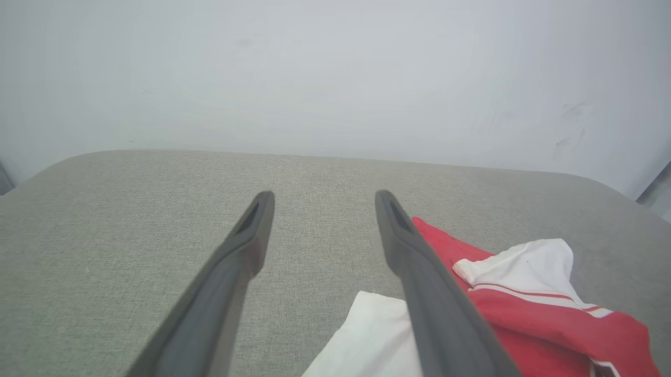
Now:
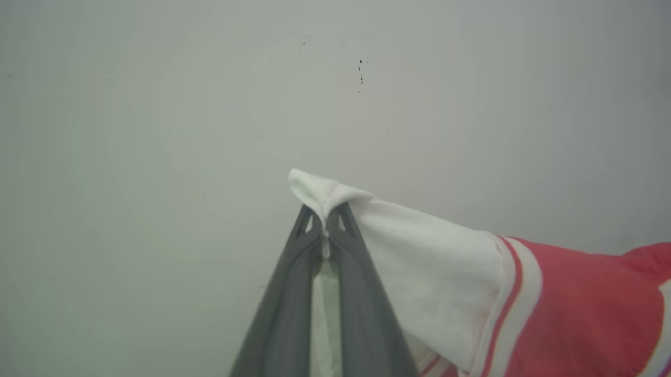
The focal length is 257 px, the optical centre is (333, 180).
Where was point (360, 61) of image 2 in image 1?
out of view
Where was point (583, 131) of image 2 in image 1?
out of view
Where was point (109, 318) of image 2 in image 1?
[91, 55]
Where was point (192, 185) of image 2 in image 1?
out of view
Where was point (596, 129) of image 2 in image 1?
out of view
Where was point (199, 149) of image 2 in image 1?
out of view
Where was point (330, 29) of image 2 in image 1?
out of view
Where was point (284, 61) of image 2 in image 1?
out of view
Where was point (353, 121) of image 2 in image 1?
out of view
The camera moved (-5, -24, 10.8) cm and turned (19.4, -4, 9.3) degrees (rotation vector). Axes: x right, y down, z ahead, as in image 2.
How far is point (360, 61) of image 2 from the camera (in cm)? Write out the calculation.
In image 1: out of view, so can't triangulate
Depth by eye ~ 40.5 cm
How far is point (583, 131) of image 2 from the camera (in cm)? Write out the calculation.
In image 1: out of view, so can't triangulate
Depth by eye ~ 49.1 cm
